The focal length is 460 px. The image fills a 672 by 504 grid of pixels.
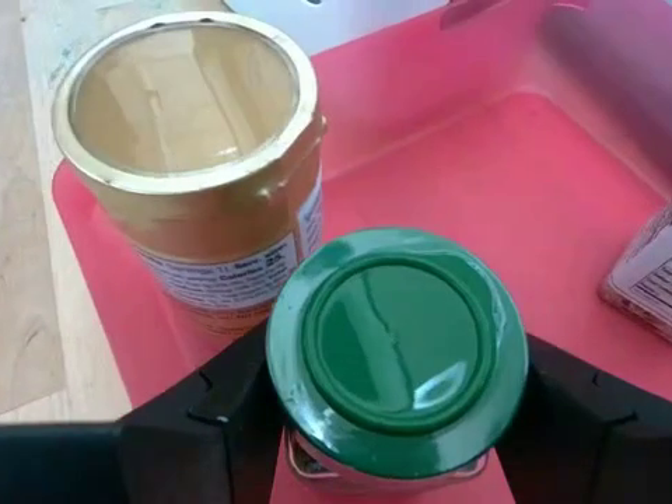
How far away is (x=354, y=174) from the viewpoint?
0.21 meters

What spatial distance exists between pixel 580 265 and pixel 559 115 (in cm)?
8.4

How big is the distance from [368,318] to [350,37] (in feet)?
0.71

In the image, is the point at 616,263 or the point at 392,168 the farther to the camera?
the point at 392,168

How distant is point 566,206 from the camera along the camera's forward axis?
203 millimetres

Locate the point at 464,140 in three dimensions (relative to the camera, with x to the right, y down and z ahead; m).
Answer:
(0.062, -0.054, 0.219)

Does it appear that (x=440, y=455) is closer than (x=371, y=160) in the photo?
Yes

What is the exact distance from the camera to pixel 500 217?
201mm

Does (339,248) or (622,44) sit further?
(622,44)

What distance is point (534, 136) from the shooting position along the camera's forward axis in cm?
22.1

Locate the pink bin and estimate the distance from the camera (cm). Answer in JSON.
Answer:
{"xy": [669, 378], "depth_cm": 17.1}

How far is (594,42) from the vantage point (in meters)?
0.23

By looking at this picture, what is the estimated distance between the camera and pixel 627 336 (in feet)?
0.58

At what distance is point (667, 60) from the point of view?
0.21m

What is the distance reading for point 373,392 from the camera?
0.218 ft

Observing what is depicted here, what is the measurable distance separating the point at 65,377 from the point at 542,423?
0.553ft

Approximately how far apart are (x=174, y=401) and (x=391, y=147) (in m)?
0.18

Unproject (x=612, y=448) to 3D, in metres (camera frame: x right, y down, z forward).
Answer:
(0.035, 0.025, 0.056)
